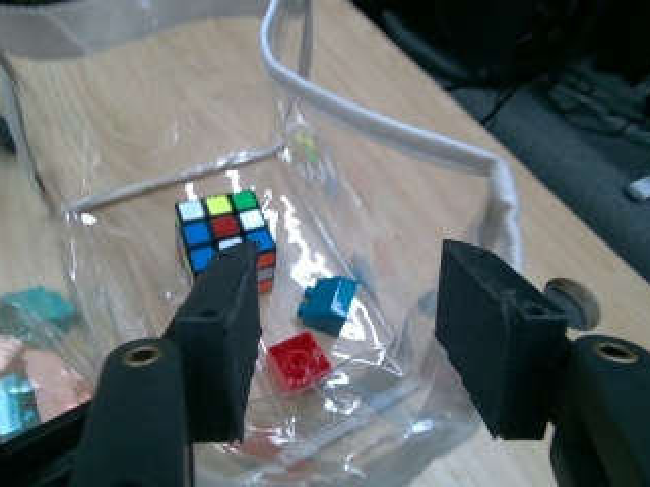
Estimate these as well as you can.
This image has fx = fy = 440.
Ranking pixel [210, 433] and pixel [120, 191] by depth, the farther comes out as pixel [120, 191].
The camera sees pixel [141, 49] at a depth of 466 mm.
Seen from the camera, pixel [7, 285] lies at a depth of 298 mm.
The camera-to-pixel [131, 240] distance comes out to 334 mm.
